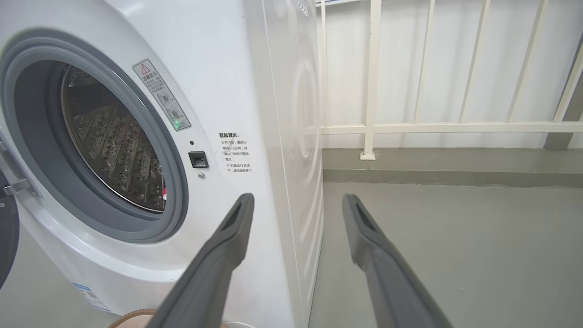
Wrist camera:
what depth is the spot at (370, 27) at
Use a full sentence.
The z-distance from the camera to the spot at (370, 27) is 94.3 cm.
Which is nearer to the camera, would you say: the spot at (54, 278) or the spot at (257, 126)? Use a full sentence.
Comparing how far the spot at (54, 278) and the spot at (257, 126) are from the camera, the nearer is the spot at (257, 126).
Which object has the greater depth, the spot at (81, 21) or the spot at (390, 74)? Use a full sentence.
Between the spot at (81, 21) and the spot at (390, 74), the greater distance from the camera belongs to the spot at (390, 74).
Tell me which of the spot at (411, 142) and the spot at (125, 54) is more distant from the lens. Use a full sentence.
Of the spot at (411, 142) and the spot at (125, 54), the one farther from the camera is the spot at (411, 142).
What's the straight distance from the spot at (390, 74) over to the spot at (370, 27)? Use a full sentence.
The Euclidean distance from the spot at (390, 74) to the spot at (370, 27) measures 25.3 cm.
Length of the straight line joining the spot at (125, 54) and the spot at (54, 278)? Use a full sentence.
Taking depth into account, the spot at (125, 54) and the spot at (54, 278) are 98.4 cm apart.
